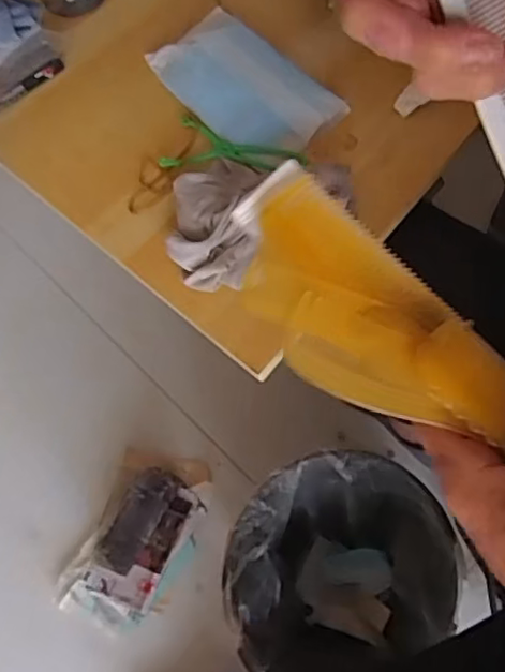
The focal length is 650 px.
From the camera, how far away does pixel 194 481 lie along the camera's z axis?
40.79 inches

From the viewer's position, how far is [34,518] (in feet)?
3.467

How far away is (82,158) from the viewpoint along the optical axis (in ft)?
2.015

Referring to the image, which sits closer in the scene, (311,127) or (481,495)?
(481,495)

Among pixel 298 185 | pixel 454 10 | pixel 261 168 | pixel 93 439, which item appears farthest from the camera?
pixel 93 439

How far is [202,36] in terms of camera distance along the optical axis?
0.616 meters

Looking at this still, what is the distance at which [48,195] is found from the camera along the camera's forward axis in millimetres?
603

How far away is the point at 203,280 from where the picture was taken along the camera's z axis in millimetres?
527

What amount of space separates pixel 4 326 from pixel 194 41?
2.248ft

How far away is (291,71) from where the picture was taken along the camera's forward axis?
578 mm

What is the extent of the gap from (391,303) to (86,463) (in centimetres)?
86.4

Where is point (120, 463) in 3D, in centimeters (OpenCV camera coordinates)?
(-19.1, 17.9, 106.8)

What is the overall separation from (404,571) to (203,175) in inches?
20.24

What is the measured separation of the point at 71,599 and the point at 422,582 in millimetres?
516

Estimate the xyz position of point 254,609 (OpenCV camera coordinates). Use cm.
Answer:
(1.0, 27.0, 72.4)

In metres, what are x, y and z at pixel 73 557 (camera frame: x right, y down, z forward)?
(-0.243, 0.298, 1.024)

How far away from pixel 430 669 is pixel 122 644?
0.546m

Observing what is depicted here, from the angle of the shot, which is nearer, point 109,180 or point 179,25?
point 109,180

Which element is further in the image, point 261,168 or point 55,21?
point 55,21

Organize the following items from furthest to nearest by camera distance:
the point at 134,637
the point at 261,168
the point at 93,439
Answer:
1. the point at 93,439
2. the point at 134,637
3. the point at 261,168

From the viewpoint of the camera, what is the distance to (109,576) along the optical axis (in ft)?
3.285

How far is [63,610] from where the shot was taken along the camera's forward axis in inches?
39.66

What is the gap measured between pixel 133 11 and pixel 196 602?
0.781 metres
